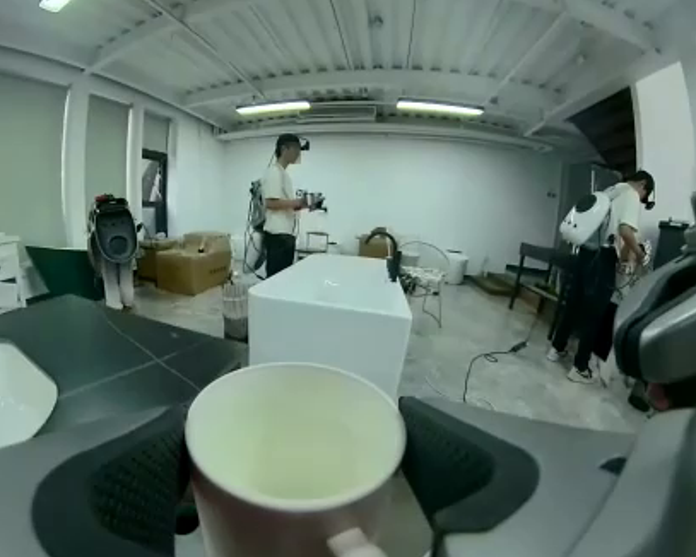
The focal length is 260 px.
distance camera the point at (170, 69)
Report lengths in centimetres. 234.0 centimetres.
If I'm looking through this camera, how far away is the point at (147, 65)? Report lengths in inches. 83.2 inches.
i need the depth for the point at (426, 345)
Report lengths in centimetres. 218.4 centimetres.
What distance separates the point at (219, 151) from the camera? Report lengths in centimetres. 470.2 centimetres.
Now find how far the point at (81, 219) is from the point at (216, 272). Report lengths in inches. 73.1 inches.
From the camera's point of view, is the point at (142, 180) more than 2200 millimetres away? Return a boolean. True
